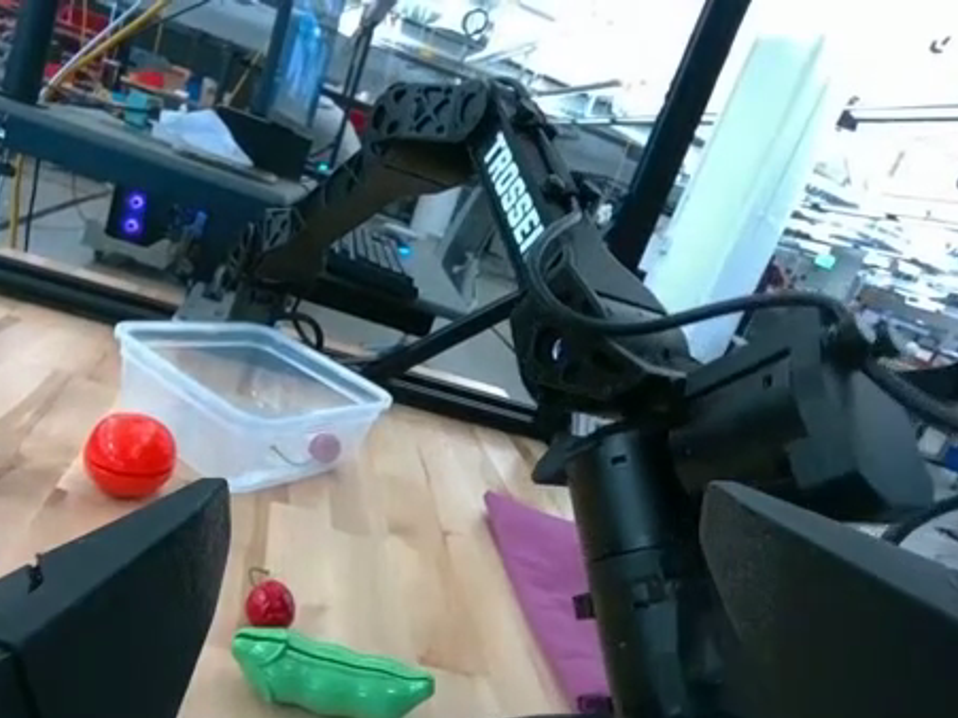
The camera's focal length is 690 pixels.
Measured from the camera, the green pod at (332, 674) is 0.316 metres away.
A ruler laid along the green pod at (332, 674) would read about 0.091 metres.
